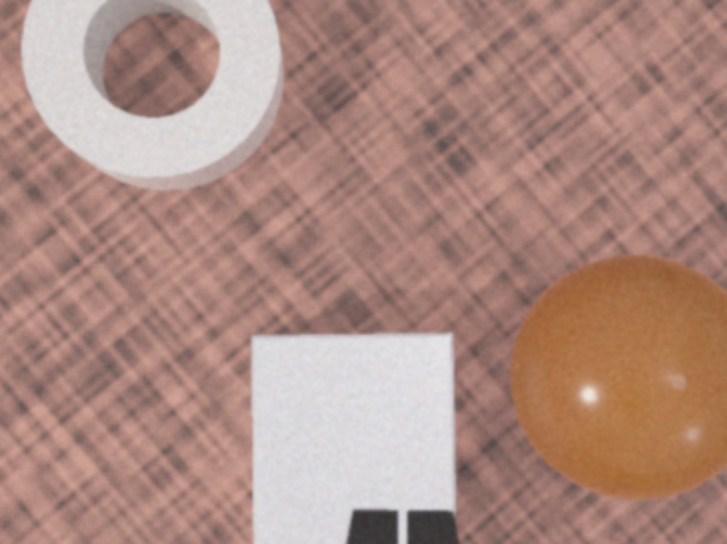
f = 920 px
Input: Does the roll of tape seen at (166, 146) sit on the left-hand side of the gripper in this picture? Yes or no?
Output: Yes
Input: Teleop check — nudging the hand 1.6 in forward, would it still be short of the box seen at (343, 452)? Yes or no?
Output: Yes
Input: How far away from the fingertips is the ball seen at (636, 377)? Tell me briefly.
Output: The fingertips are 3.7 in from the ball seen at (636, 377).
